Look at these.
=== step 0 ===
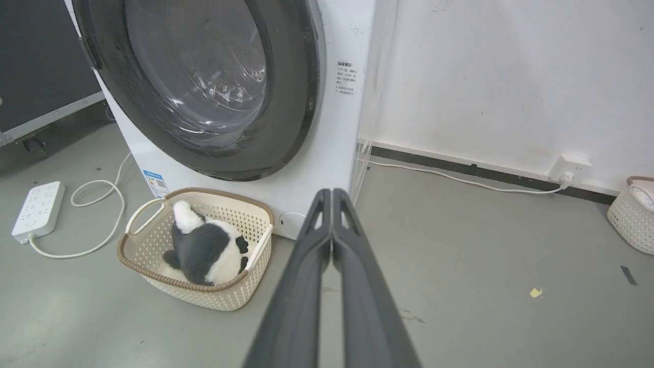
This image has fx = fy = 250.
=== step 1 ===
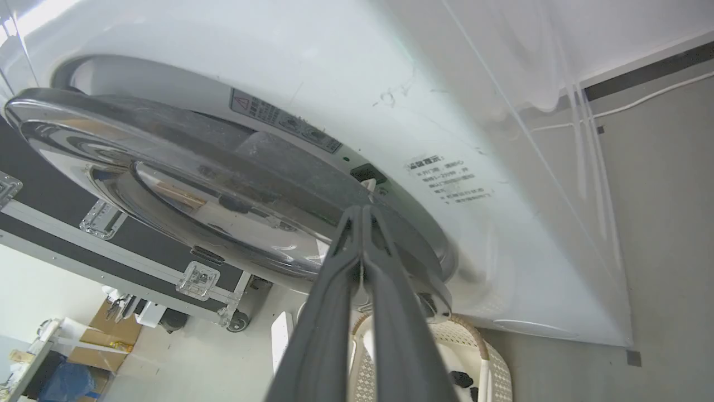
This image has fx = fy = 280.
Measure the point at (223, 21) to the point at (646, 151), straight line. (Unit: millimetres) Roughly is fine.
approx. 705 mm
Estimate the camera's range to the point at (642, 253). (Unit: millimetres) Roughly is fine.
approx. 419 mm
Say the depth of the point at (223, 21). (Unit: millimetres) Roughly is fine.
approx. 103 mm
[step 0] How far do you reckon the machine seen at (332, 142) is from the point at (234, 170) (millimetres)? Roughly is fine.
approx. 209 mm
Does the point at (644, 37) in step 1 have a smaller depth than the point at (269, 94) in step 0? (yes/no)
no
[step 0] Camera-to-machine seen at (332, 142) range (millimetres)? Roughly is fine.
approx. 450 mm
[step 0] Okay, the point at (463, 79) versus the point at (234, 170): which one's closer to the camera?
the point at (234, 170)
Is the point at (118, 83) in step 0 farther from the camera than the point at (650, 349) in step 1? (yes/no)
yes
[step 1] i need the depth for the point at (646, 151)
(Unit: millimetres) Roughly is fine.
approx. 484 mm
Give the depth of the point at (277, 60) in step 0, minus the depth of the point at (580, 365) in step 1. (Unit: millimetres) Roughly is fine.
-54 mm
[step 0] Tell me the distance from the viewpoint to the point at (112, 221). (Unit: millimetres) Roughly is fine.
approx. 735 mm
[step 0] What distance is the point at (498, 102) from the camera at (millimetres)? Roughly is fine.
approx. 794 mm
